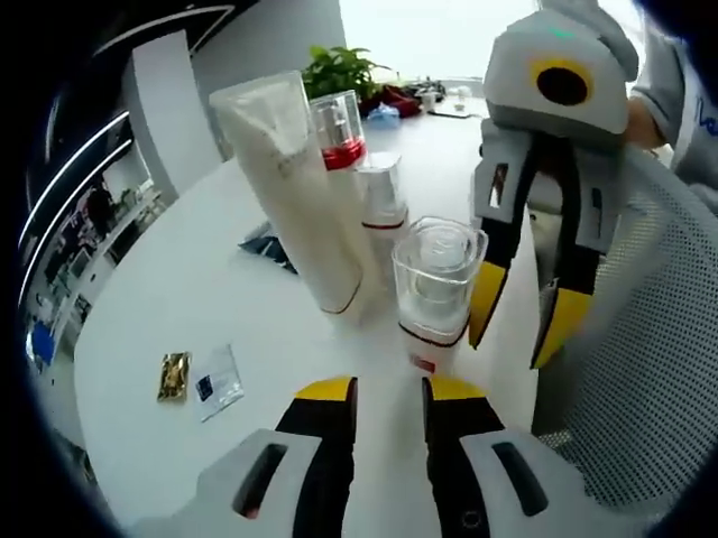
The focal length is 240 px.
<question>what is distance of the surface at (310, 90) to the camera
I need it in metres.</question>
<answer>0.640m</answer>
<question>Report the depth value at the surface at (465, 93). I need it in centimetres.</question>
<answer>116.4cm</answer>
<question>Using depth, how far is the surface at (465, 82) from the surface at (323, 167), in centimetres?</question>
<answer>214.2cm</answer>
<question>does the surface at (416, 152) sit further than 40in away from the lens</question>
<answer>no</answer>
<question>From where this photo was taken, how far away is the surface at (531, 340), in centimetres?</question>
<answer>16.2cm</answer>
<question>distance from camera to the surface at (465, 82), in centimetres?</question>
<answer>140.2cm</answer>
